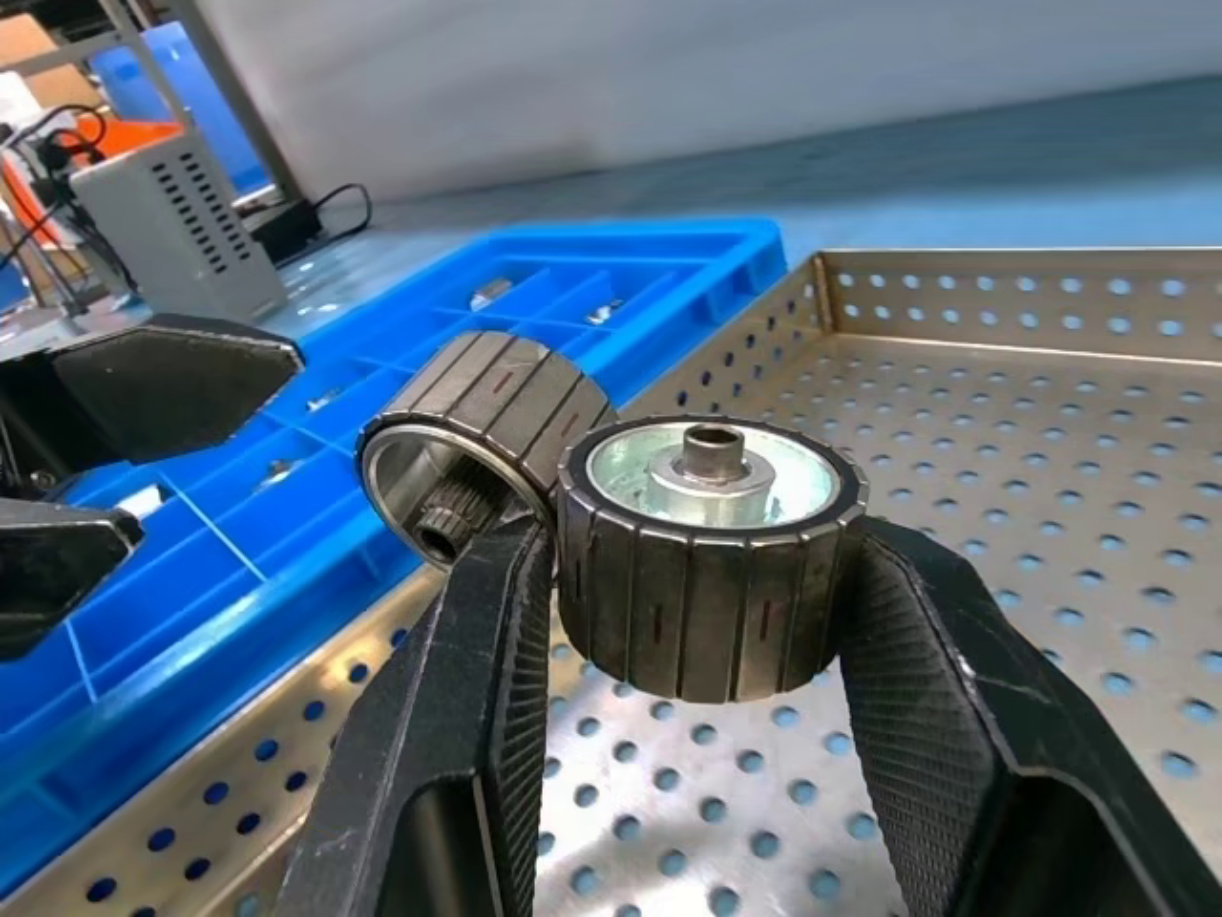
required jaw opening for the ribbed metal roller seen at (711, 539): 32 millimeters
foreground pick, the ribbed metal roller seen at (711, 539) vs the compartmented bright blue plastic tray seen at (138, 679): the ribbed metal roller
